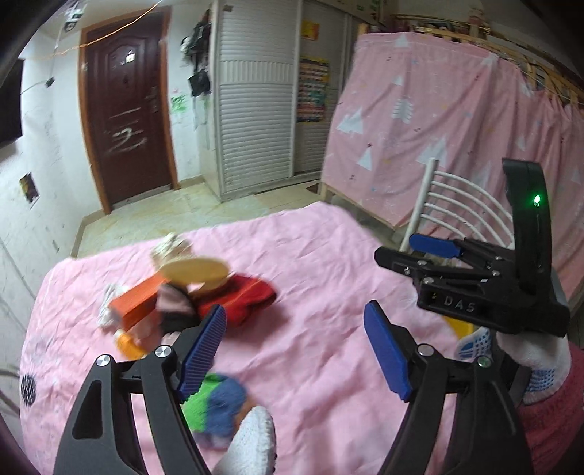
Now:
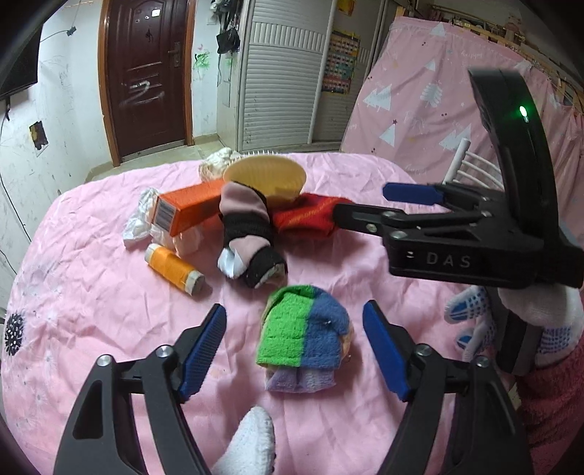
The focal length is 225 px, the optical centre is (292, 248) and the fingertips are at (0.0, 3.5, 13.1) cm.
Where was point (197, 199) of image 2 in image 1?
[139, 299]
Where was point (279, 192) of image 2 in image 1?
[206, 283]
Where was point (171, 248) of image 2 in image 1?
[130, 334]
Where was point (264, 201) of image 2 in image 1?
[190, 297]
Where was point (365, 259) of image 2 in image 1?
[283, 338]
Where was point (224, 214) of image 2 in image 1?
[159, 312]
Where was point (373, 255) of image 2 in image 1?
[291, 334]
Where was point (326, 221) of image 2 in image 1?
[237, 313]
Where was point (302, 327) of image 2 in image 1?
[204, 406]
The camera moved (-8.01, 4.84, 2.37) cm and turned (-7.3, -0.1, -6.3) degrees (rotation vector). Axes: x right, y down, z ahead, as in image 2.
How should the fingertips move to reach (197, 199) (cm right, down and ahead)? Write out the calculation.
In image 1: (139, 299)
Lens distortion: too large to triangulate
Estimated depth ≈ 15.5 cm
Right of the camera ≈ -7.2 cm
Down from the camera ≈ -3.7 cm
From the fingertips = (right, down, depth) − fingertips = (-7.2, -3.7, 15.5) − (0.0, 3.5, 13.1) = (-7.2, -7.2, 2.4) cm
Between the fingers? no
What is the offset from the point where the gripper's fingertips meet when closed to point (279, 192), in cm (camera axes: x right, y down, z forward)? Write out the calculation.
In image 1: (206, 283)
Lens distortion: too large to triangulate
Estimated depth ≈ 19.1 cm
Right of the camera ≈ -1.2 cm
Down from the camera ≈ -4.9 cm
From the fingertips = (right, down, depth) − fingertips = (-1.2, -4.9, 19.1) − (0.0, 3.5, 13.1) = (-1.2, -8.4, 6.0) cm
Between the fingers? no
